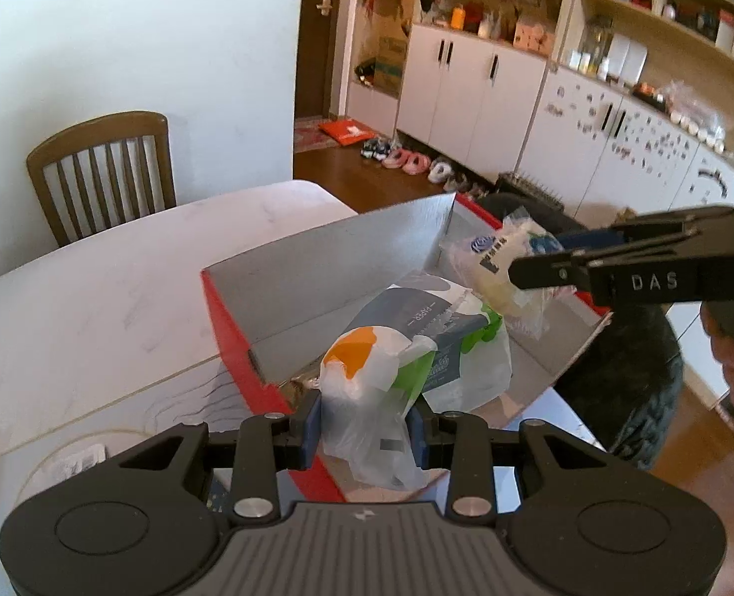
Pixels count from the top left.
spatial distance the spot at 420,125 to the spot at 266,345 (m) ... 2.294
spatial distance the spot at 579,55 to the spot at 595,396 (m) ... 1.809
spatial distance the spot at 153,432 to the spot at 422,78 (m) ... 2.406
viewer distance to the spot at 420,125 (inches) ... 88.8
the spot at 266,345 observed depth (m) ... 0.342
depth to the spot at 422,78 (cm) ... 205.9
